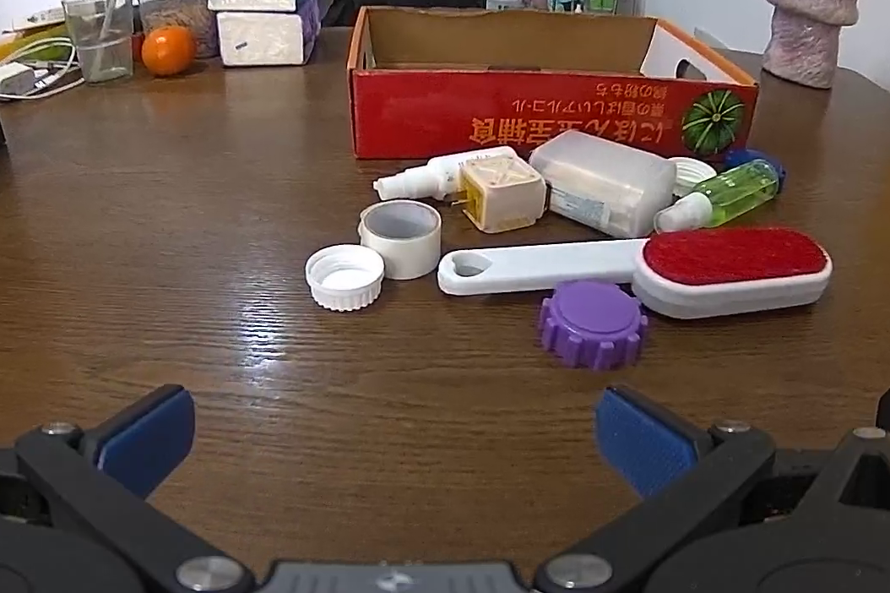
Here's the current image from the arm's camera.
With respect to the picture, does the white cap near <693, 214> head down or up to reach the red cardboard box near <435, 80>? Answer in JSON.
Answer: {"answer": "up"}
To place the purple lid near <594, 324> at the red cardboard box near <435, 80>, which direction across the image would it travel, left or right? Answer in JSON.
Answer: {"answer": "left"}
Benchmarked against the red cardboard box near <435, 80>, is the purple lid farther or closer from the viewer's standpoint? Answer in JSON.
Answer: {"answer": "closer"}
If the robot picked up the red cardboard box near <435, 80>, would it need to carry it left or right to reach the white cap near <693, 214>? Answer in JSON.
Answer: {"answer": "right"}
Tell me whether the beige cube near <506, 194> is left or right of the white cap near <693, 214> in the image. Answer in JSON.
Answer: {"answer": "left"}
Is the beige cube near <506, 194> thinner than 4 cm across? Answer in JSON.
Answer: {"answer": false}
When the beige cube near <506, 194> is moved to the red cardboard box near <435, 80>, is the motion up or down in the image? Answer in JSON.
Answer: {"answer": "up"}
In the image, to move the white cap near <693, 214> to the purple lid, is the direction down or up? Answer in JSON.
Answer: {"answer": "down"}
